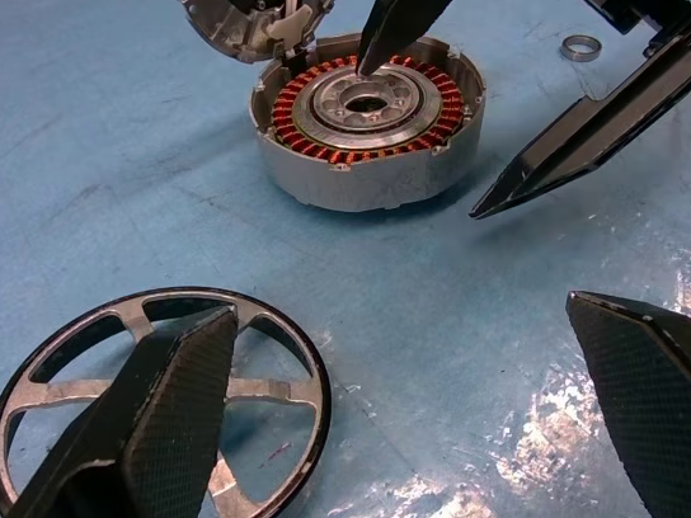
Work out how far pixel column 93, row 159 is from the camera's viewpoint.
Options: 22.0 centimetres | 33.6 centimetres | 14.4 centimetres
22.0 centimetres
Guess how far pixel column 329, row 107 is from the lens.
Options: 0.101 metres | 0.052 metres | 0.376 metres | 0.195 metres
0.195 metres
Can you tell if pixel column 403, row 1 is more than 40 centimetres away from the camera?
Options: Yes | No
No
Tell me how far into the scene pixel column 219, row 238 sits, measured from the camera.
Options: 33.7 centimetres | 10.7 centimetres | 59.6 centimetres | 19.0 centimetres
19.0 centimetres
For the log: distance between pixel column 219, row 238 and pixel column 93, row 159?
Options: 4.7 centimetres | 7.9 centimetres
7.9 centimetres
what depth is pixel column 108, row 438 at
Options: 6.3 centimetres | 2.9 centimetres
6.3 centimetres
